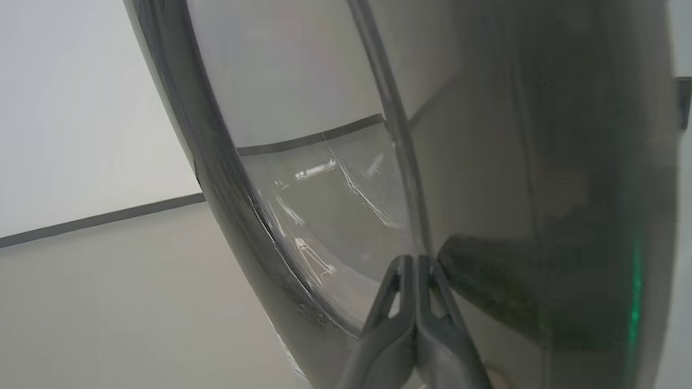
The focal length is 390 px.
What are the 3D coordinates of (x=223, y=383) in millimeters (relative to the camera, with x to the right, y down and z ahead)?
(-223, 344, 725)

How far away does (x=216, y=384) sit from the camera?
2.382 feet

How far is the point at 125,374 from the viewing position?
821 mm

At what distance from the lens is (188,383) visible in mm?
750

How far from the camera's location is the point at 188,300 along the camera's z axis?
1.02 m

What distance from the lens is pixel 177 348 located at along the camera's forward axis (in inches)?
33.72

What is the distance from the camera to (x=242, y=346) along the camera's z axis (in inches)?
31.82

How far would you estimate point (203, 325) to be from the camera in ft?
2.98

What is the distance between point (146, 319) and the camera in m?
0.99

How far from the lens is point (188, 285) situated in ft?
3.56
